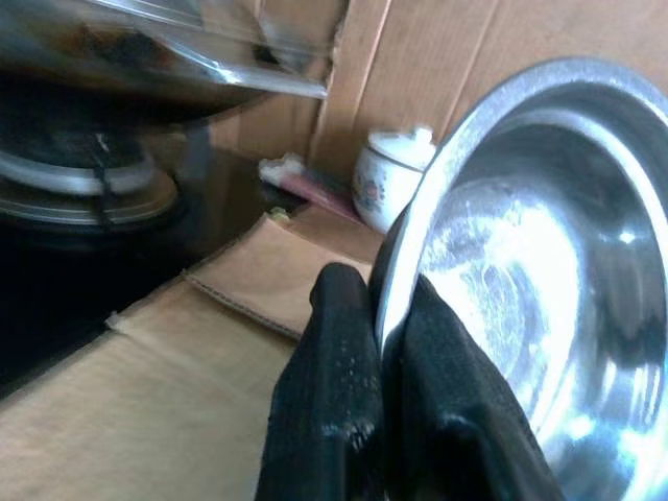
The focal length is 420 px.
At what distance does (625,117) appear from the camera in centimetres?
12.4

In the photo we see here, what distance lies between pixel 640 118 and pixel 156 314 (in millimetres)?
237

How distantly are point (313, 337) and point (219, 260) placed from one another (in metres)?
0.249

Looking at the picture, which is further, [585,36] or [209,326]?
[585,36]

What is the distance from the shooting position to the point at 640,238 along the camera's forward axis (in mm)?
152

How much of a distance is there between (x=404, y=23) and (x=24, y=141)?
0.389 m

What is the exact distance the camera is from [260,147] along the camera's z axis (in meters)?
0.585

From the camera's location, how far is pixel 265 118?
56.8cm

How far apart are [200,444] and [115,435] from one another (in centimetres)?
3.5

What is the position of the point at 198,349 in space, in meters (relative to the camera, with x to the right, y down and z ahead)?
(-0.075, 0.057, 0.231)

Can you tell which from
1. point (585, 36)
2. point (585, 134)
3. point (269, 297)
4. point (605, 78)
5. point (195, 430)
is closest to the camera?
point (605, 78)

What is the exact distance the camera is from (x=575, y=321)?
16.1 centimetres

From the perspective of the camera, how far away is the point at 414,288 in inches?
2.93

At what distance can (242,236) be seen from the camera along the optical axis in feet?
1.210

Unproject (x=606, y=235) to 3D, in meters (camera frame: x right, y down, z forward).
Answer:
(0.099, -0.004, 0.155)

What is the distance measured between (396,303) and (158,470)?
148 mm

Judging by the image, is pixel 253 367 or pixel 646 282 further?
pixel 253 367

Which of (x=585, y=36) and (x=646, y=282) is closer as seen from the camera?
(x=646, y=282)

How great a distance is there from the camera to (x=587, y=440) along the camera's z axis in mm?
154

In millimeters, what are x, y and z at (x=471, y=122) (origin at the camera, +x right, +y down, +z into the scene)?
(25, -23, 80)

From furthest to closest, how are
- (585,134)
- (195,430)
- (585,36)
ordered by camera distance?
(585,36)
(195,430)
(585,134)

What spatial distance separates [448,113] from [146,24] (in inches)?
14.87

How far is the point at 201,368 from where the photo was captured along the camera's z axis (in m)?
0.220
